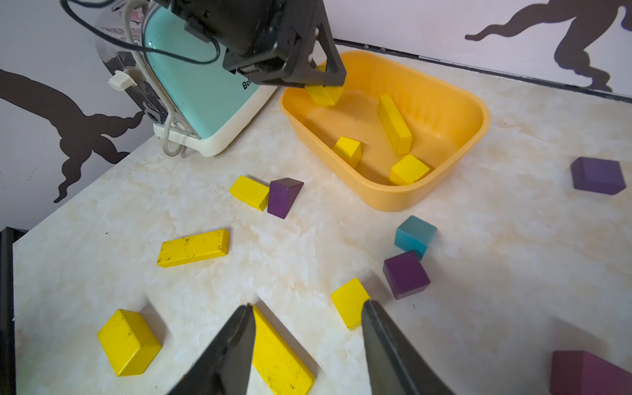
left or right of the gripper, the small cube seen at (x=349, y=302)?
A) left B) right

B)

How far ahead along the tool axis is the small cube seen at (x=349, y=302) from the TCP?
A) 14.7 cm B) 3.5 cm C) 1.7 cm D) 7.2 cm

D)

